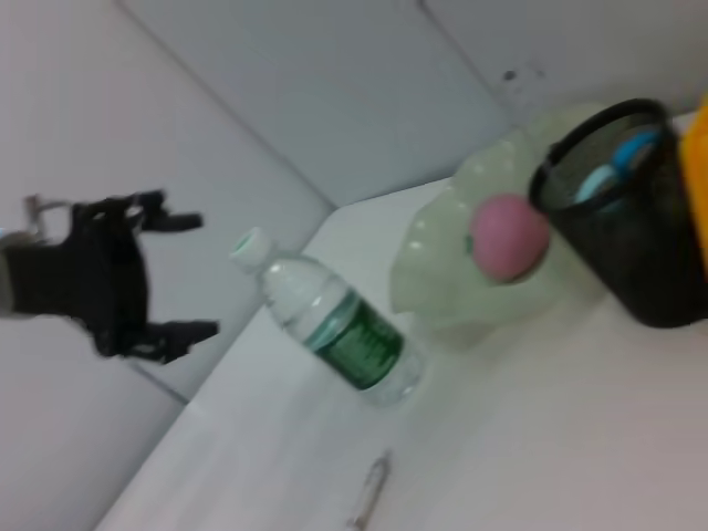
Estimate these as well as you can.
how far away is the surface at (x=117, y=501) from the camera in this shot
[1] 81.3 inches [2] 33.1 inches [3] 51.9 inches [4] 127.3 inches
2
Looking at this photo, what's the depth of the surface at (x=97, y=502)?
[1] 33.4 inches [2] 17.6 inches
1
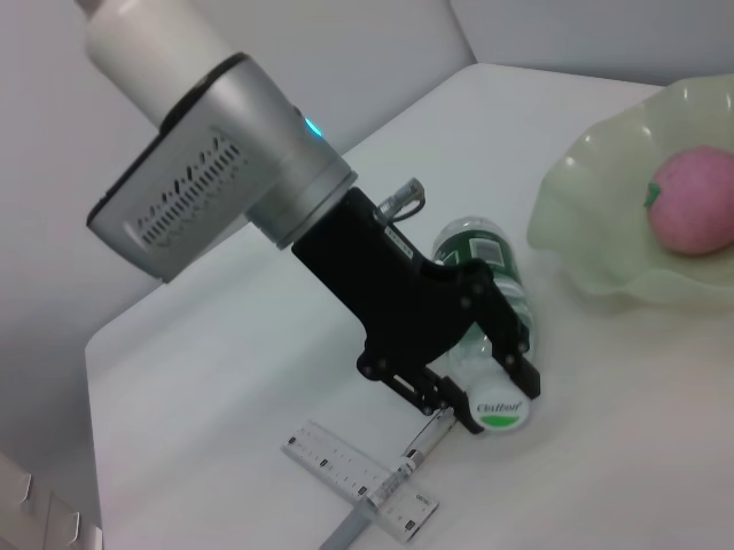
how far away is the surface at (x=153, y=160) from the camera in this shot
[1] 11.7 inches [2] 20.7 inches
1
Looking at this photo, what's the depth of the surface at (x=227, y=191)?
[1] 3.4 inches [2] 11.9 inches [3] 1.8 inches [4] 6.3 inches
2
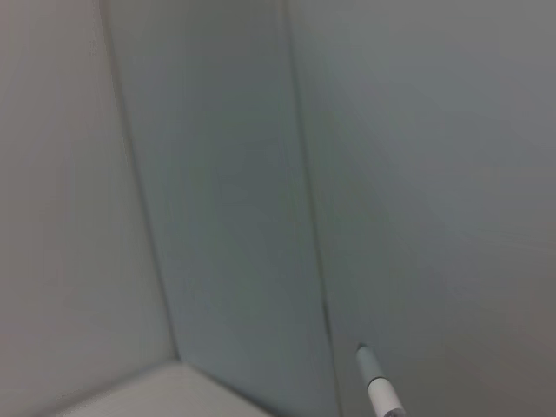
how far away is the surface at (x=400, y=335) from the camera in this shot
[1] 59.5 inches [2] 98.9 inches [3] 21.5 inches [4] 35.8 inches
3
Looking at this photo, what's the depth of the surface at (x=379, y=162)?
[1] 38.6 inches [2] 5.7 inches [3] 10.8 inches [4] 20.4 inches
4
